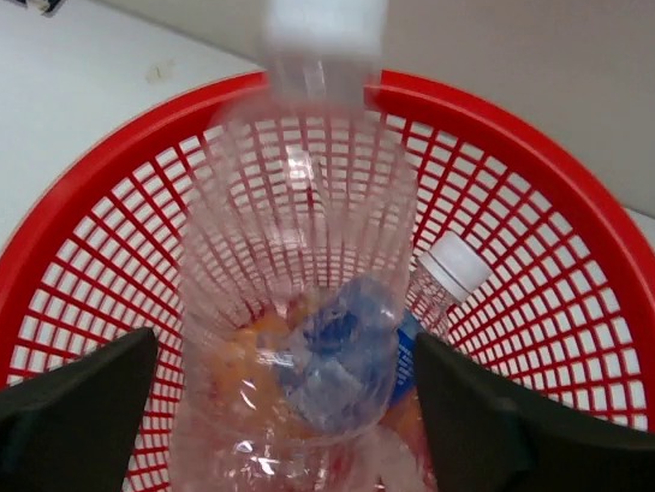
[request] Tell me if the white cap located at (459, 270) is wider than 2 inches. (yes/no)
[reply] no
